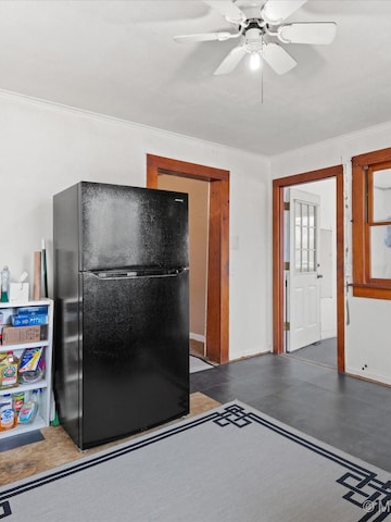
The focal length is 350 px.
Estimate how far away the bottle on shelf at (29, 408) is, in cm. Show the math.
Endpoints: (36, 389), (24, 424)
Actual size: about 26.7 cm
Apparent size = sqrt((36 - 24)^2 + (424 - 389)^2) = 37 px
Distance = focal length * actual size / apparent size = 350 * 26.7 / 37 = 252.6 cm
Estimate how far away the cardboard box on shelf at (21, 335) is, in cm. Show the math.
Endpoints: (1, 336), (47, 334)
Actual size: about 31.3 cm
Apparent size = sqrt((47 - 1)^2 + (336 - 334)^2) = 46 px
Distance = focal length * actual size / apparent size = 350 * 31.3 / 46 = 238.2 cm
